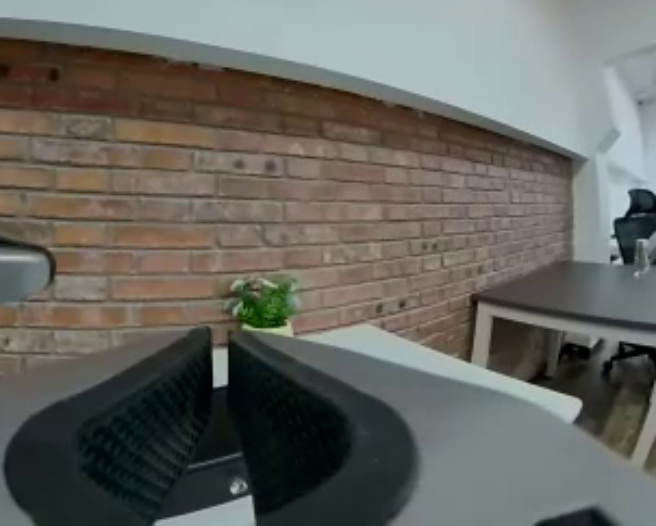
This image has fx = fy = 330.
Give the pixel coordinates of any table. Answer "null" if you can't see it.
(431, 357)
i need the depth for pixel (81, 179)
Roughly 545 millimeters.
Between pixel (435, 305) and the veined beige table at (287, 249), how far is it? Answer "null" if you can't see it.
null
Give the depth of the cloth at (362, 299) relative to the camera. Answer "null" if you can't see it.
null
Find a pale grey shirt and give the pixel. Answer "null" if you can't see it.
null
